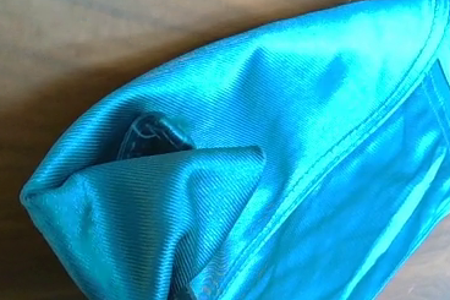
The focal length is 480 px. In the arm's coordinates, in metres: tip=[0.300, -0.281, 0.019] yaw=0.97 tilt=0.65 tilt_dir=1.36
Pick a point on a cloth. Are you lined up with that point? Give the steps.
Cloth: pixel (305, 230)
Going straight down, the gripper lands at: (139, 264)
Error right in the image ≈ 0.081 m
Error up in the image ≈ -0.022 m (as if seen from straight overhead; perspective puts the point's pixel above the landing spot)
Image right, in the arm's axes = (cos(yaw), sin(yaw)) = (cos(0.97), sin(0.97)) = (0.565, 0.825)
Image up, in the arm's axes = (-sin(yaw), cos(yaw)) = (-0.825, 0.565)
Move = error right * image right + error up * image up = 0.081 * (0.565, 0.825) + (-0.022) * (-0.825, 0.565) = (0.064, 0.054) m
Goal = tip + move = (0.300, -0.281) + (0.064, 0.054) = (0.364, -0.227) m
Distance to move = sqrt(0.064^2 + 0.054^2) = 0.084 m
Lined up (within 0.02 m)? 0.084 >= 0.02, so no
